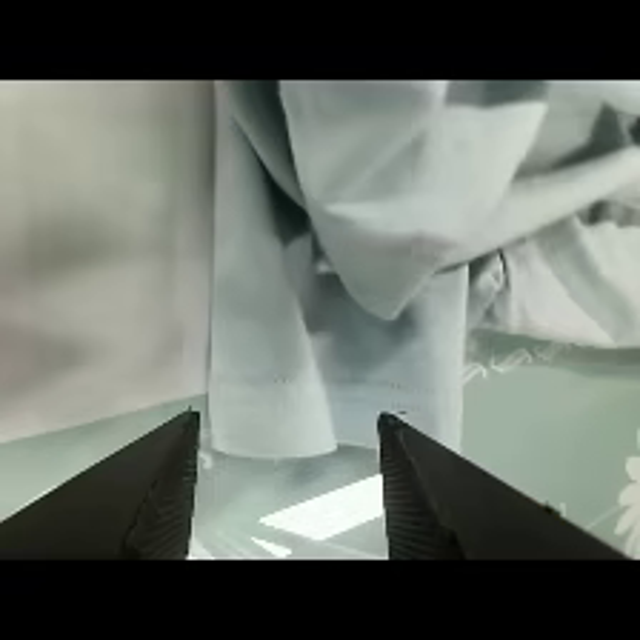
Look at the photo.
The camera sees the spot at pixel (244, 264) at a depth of 19.7cm.
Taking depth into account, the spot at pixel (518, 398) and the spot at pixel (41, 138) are 23.2cm apart.
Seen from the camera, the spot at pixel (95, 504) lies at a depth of 8.2cm.
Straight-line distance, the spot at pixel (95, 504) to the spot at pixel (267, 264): 12.8cm.
